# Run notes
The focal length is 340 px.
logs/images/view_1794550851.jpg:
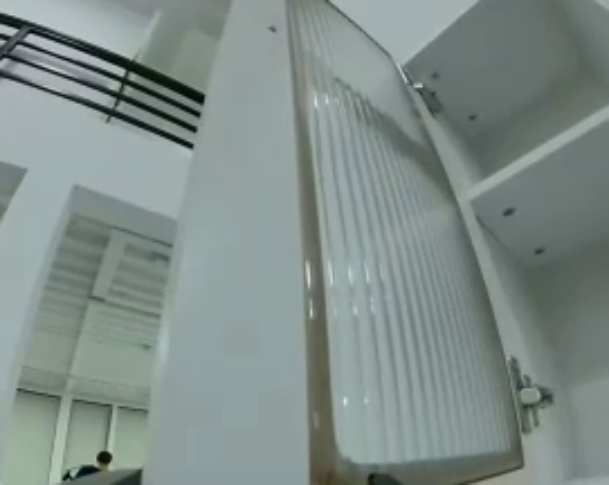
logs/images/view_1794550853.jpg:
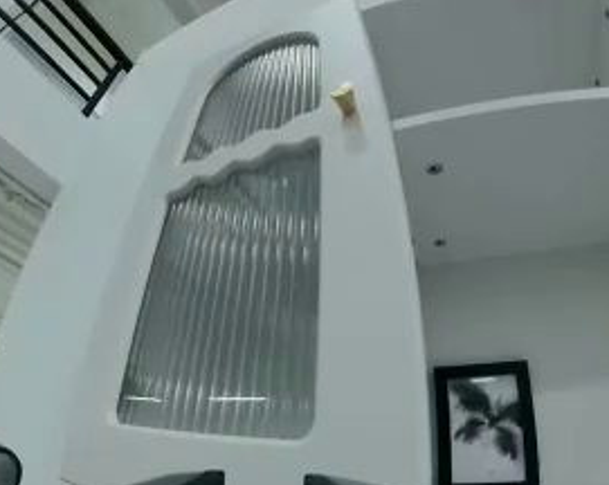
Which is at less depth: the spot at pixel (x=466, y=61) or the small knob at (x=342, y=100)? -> the small knob at (x=342, y=100)
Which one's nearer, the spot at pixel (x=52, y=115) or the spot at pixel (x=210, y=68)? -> the spot at pixel (x=210, y=68)
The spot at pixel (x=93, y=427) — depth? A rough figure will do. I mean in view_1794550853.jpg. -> about 0.2 m
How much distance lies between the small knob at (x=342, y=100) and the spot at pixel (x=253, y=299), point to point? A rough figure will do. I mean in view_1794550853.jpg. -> about 0.2 m
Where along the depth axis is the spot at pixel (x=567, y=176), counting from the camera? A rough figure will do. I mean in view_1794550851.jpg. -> about 0.3 m
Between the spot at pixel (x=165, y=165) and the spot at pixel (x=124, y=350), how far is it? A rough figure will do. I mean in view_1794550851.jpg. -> about 2.3 m
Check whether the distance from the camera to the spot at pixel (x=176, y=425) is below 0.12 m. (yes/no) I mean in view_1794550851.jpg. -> yes
